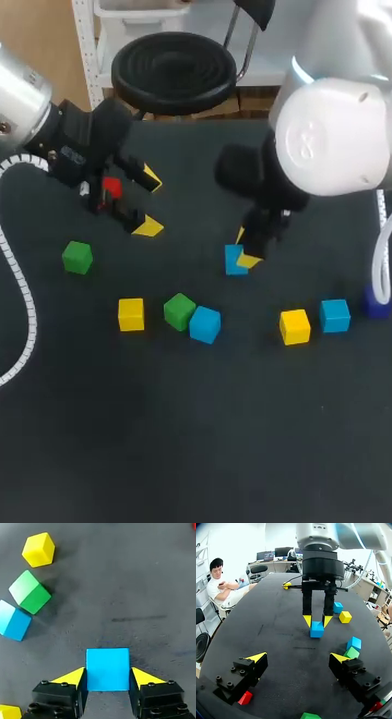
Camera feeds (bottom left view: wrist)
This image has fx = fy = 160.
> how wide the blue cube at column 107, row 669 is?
29mm
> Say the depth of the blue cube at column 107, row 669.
101mm
